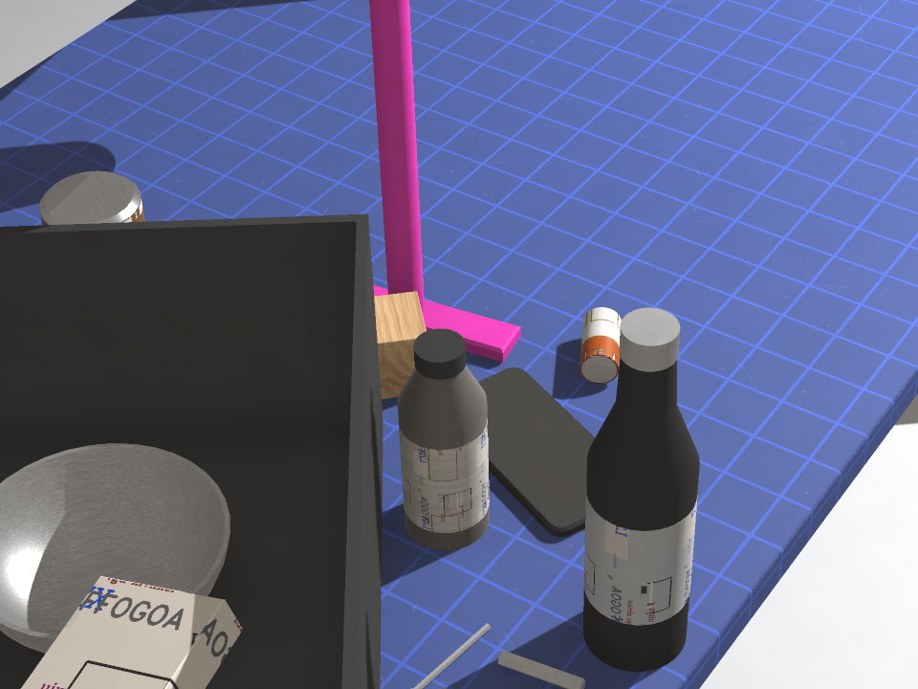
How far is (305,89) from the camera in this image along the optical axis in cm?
155.0

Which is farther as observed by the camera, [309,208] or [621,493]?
[309,208]

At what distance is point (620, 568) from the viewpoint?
1.026 meters

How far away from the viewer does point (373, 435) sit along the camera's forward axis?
1.099 m

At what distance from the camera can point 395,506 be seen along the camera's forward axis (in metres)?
1.183

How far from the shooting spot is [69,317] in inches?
46.03

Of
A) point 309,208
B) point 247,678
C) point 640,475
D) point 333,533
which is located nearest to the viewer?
point 640,475

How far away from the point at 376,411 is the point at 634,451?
22.0 cm

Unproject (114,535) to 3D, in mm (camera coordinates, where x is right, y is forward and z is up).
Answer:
(-210, 1154, -116)

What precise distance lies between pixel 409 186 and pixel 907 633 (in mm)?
950

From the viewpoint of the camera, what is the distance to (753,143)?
1475 mm

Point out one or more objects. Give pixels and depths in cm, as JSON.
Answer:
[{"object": "battery", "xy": [601, 345], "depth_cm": 125.5}, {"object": "phone", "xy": [537, 451], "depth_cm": 120.6}]

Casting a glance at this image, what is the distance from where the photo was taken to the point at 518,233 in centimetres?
139.5

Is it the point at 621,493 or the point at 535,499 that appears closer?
the point at 621,493

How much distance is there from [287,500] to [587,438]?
0.196 meters

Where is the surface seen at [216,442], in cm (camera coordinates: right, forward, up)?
(-15.7, 122.7, -6.4)

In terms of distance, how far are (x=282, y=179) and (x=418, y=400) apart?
0.414m

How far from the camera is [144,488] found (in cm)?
115.2
